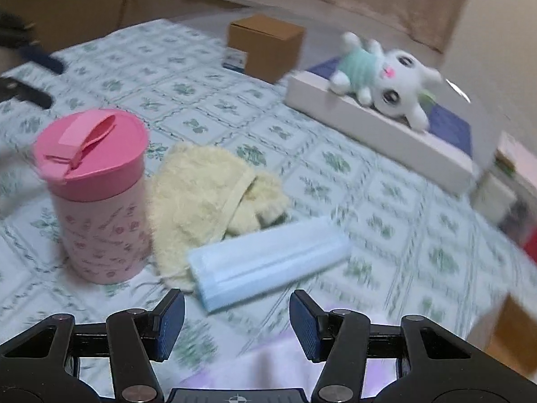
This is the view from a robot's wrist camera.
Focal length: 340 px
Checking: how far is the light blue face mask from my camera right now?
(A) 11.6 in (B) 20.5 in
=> A
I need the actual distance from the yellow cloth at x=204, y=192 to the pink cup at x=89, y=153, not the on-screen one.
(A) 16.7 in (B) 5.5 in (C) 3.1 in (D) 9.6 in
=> B
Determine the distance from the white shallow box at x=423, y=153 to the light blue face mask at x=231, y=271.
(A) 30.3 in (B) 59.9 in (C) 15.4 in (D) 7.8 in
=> C
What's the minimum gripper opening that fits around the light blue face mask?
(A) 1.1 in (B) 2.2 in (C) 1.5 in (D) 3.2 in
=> B
